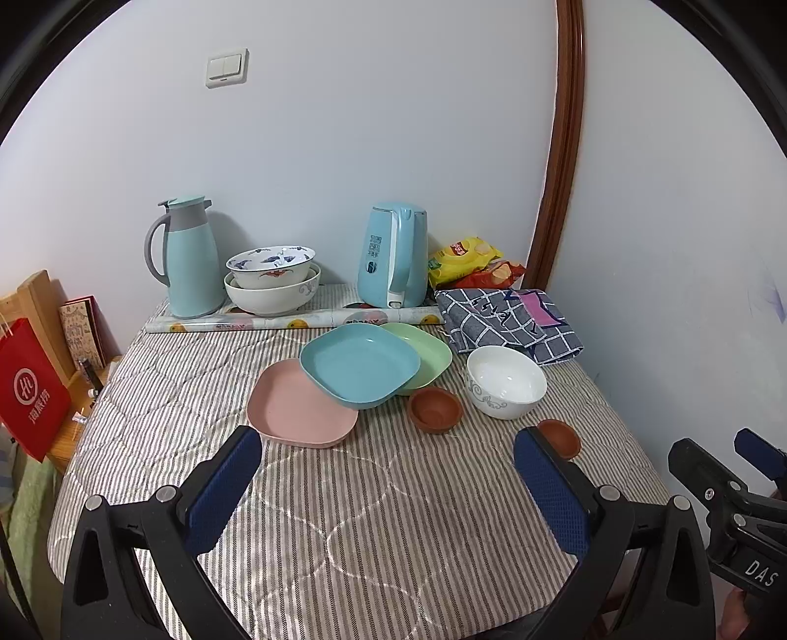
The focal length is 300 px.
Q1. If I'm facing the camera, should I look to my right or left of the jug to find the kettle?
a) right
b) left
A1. b)

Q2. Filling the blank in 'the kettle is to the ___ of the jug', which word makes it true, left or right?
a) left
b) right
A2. b)

